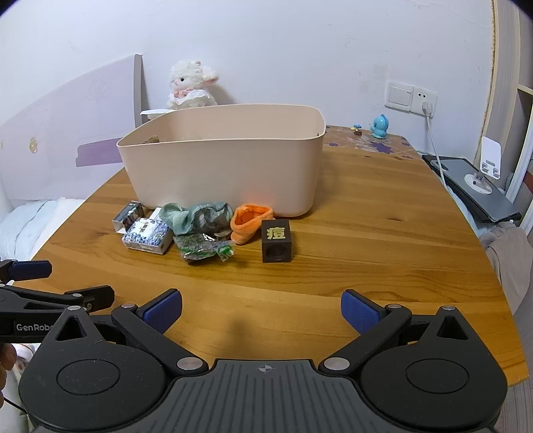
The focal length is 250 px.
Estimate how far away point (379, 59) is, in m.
0.542
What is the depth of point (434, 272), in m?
0.262
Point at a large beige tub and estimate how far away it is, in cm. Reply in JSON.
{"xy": [258, 154], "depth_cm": 27.3}
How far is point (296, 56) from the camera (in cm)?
59.1
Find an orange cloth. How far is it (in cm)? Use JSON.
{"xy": [247, 218], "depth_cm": 32.1}
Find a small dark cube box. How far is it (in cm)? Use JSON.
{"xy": [276, 241], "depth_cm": 26.8}
